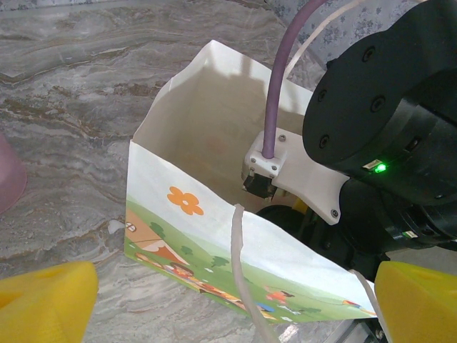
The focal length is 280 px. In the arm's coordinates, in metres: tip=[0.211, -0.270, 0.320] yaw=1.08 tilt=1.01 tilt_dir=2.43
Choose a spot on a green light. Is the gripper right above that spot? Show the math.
Green light: pixel (381, 167)
Spot straight below the gripper: (156, 318)
Gap right in the image ~ 0.051 m
Gap up in the image ~ 0.039 m
Image right, in the arm's axes = (cos(yaw), sin(yaw)) = (cos(1.08), sin(1.08)) = (0.471, 0.882)
Image up, in the arm's axes = (-sin(yaw), cos(yaw)) = (-0.882, 0.471)
Move = gap right * image right + gap up * image up = 0.051 * (0.471, 0.882) + 0.039 * (-0.882, 0.471) = (-0.010, 0.063) m
Target = tip + move = (0.211, -0.270) + (-0.010, 0.063) = (0.201, -0.207) m
Distance to move = sqrt((-0.010)**2 + 0.063**2) = 0.064 m
Lined up (within 0.02 m)? 0.064 >= 0.02, so no
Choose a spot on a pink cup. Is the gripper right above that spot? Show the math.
Pink cup: pixel (13, 176)
Spot straight below the gripper: (156, 318)
Gap right in the image ~ -0.189 m
Gap up in the image ~ 0.142 m
Image right, in the arm's axes = (cos(yaw), sin(yaw)) = (cos(1.08), sin(1.08)) = (0.471, 0.882)
Image up, in the arm's axes = (-sin(yaw), cos(yaw)) = (-0.882, 0.471)
Move = gap right * image right + gap up * image up = -0.189 * (0.471, 0.882) + 0.142 * (-0.882, 0.471) = (-0.214, -0.100) m
Target = tip + move = (0.211, -0.270) + (-0.214, -0.100) = (-0.003, -0.370) m
Distance to move = sqrt((-0.214)**2 + (-0.100)**2) = 0.236 m
Lined up (within 0.02 m)? 0.236 >= 0.02, so no
